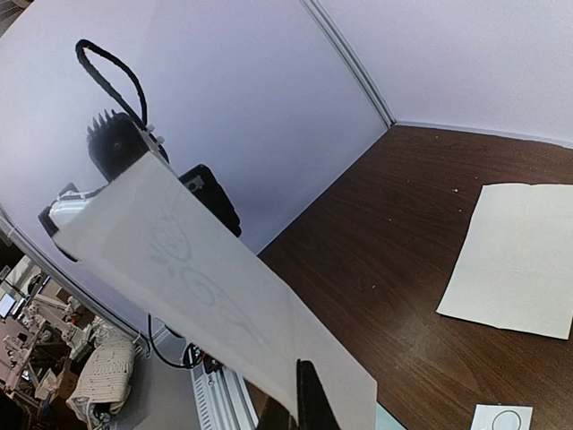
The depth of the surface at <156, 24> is 594 mm.
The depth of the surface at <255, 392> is 460 mm.
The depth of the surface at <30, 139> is 543 mm.
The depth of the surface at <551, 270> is 287 mm.
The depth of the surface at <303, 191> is 863 mm.
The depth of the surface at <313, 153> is 844 mm.
